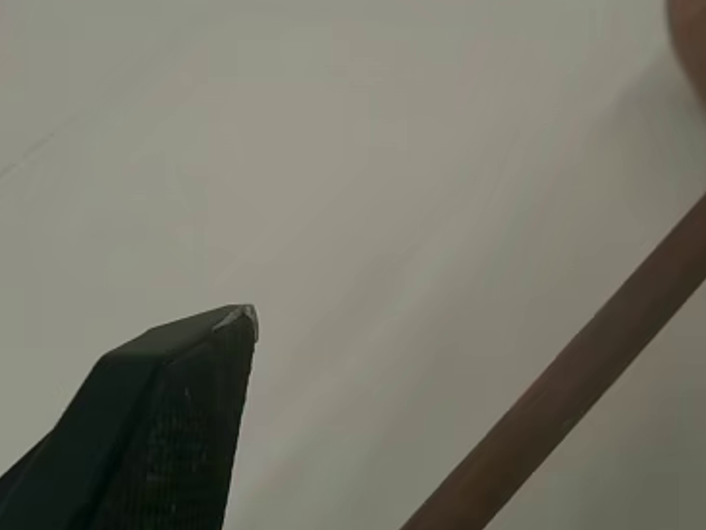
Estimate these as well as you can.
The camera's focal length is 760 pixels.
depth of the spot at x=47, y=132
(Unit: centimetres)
30.9 centimetres
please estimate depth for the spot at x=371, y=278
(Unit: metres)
0.213 metres
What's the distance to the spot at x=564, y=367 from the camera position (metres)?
0.119 metres
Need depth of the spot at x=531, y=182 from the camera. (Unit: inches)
8.3 inches
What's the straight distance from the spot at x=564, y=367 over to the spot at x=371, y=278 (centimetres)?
9.9 centimetres
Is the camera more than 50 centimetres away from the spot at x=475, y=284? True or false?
False
